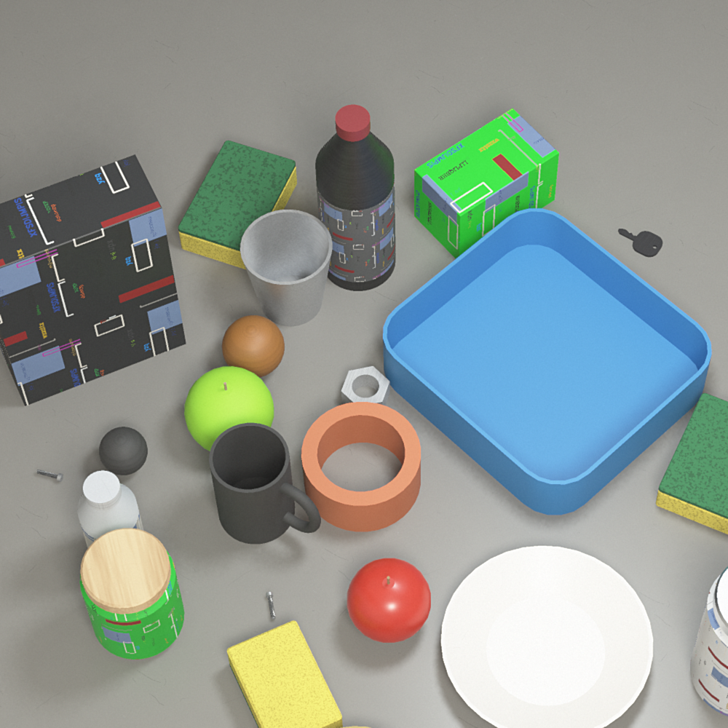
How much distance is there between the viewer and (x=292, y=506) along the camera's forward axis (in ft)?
5.747

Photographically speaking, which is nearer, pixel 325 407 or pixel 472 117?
pixel 325 407

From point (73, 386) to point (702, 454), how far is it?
0.566 m

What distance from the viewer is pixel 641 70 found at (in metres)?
2.031

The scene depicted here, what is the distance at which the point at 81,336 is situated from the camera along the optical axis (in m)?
1.788

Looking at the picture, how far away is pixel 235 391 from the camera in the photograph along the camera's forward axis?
1.757 metres

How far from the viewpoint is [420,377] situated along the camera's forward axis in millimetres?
1779

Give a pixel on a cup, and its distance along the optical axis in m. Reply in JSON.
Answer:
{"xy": [287, 259], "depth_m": 1.887}

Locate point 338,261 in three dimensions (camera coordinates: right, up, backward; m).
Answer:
(-0.023, 0.094, -1.863)

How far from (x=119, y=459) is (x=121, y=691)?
0.205 metres

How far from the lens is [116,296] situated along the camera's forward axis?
1763mm

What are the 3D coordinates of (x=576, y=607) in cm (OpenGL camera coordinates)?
(18.0, -20.6, -171.5)

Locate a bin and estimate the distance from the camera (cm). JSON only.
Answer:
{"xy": [545, 359], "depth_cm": 184.8}

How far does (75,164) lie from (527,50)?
467 millimetres

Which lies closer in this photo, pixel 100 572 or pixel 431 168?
pixel 100 572

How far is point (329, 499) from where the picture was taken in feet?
5.672

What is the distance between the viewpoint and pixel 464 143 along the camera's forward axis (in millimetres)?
1892

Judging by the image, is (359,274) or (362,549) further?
(359,274)

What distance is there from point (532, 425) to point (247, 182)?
36.3 centimetres
